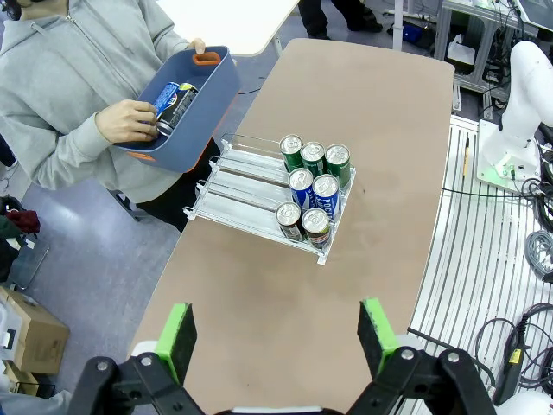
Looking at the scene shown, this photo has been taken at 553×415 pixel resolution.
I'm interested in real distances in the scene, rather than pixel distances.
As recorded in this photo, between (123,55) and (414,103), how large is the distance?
0.783 metres

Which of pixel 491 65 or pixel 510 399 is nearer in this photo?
pixel 510 399

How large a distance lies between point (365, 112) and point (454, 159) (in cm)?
33.5

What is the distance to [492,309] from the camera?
0.659m

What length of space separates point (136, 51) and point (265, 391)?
82.1cm

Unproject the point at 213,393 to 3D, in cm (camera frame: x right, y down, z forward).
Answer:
(-14.4, 41.3, 60.6)

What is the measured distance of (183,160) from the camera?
23.20 inches

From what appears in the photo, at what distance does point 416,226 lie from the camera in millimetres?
673

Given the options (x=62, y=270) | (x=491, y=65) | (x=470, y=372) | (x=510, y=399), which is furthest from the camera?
(x=62, y=270)

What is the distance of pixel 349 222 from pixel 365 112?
338 mm

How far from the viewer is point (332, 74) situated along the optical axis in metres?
0.922

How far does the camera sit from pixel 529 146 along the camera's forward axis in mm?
695

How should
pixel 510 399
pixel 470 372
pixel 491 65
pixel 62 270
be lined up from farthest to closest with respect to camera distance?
1. pixel 62 270
2. pixel 491 65
3. pixel 510 399
4. pixel 470 372

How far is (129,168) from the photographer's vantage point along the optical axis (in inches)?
28.39

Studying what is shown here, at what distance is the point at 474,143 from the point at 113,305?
2.062 metres

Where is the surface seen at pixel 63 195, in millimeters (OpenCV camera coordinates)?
(-1846, -122, 2238)

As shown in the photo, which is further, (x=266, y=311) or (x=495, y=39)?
(x=495, y=39)

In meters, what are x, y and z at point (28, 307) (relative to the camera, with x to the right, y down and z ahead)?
(-1.717, 0.671, 1.577)

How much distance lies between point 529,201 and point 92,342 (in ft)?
7.659

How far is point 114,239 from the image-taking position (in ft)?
6.315

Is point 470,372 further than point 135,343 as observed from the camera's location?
No

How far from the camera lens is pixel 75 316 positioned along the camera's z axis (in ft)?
5.702

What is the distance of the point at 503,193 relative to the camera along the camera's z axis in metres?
0.784
